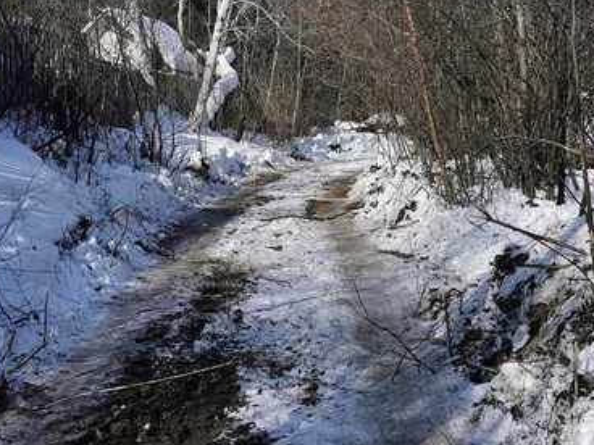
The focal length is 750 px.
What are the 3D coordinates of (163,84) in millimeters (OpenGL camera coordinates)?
(-3258, 3396, -18764)

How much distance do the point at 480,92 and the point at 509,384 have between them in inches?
189

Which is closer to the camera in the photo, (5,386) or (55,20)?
(5,386)

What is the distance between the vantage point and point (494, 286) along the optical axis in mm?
6472

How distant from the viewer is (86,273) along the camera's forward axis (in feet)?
25.3

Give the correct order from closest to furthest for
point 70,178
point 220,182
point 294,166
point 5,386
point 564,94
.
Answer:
1. point 5,386
2. point 564,94
3. point 70,178
4. point 220,182
5. point 294,166

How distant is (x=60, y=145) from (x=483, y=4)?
614 cm

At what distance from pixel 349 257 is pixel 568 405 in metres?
4.87

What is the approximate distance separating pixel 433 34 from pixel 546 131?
2074mm

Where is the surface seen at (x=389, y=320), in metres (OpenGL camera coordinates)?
(0.84, -0.88, -6.78)

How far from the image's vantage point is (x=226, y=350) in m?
6.10

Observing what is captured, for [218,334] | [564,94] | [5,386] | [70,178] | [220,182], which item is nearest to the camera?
[5,386]

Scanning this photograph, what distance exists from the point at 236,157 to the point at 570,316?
44.9ft

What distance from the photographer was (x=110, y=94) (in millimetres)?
12057

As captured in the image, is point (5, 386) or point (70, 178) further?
point (70, 178)

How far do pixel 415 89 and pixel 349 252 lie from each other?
2504mm

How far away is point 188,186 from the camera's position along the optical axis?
13.5 m

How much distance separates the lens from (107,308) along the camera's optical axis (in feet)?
23.5

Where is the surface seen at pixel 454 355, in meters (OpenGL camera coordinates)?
(1.23, -1.04, -5.83)

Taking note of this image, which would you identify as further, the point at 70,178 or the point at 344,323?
the point at 70,178

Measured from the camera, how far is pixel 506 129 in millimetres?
8494

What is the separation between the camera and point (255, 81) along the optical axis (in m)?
24.9

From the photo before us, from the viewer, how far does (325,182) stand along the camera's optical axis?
1703 centimetres
